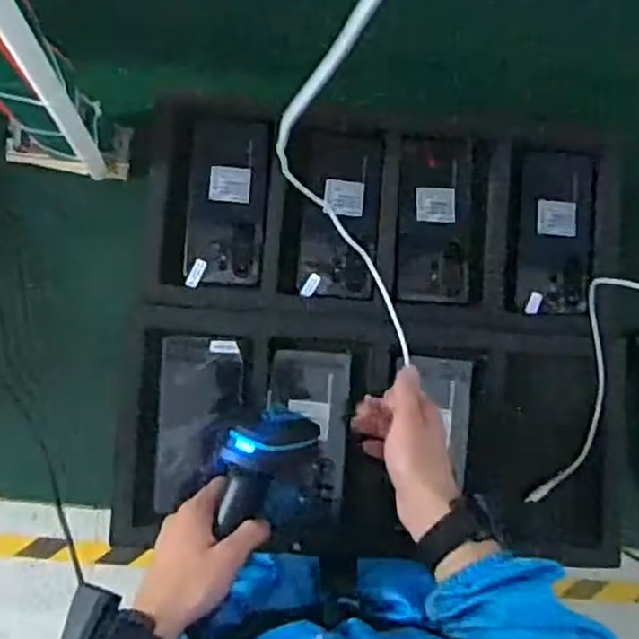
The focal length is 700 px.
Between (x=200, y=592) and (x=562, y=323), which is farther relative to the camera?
(x=562, y=323)

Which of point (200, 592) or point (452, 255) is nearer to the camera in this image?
point (200, 592)

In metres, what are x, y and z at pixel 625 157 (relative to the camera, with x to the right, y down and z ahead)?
(0.306, -0.162, 0.702)

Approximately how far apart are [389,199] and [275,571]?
0.383 metres

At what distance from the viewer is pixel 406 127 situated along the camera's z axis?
2.384ft

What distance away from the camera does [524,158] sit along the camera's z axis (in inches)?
29.37

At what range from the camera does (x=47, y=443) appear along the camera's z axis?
24.38 inches

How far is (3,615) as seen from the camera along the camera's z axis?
4.441 feet

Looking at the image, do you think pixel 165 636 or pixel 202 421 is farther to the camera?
pixel 202 421

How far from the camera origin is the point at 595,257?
2.455 ft

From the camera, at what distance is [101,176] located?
71.7 centimetres

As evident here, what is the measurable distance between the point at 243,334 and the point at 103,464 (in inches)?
6.91

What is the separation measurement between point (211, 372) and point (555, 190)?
411 mm

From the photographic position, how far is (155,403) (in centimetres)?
66.3

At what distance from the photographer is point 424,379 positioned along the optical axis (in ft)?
2.262

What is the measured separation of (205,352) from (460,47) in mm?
398

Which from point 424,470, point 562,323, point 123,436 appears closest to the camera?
point 424,470

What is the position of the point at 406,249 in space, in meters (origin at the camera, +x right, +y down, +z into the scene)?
(0.091, -0.073, 0.733)

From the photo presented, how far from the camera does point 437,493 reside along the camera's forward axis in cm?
52.4

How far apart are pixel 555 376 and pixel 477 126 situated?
10.63 inches

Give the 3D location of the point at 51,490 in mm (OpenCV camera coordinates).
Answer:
(-237, 151, 619)

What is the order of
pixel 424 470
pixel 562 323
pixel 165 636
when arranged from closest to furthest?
pixel 165 636
pixel 424 470
pixel 562 323

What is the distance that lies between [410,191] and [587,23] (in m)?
0.227
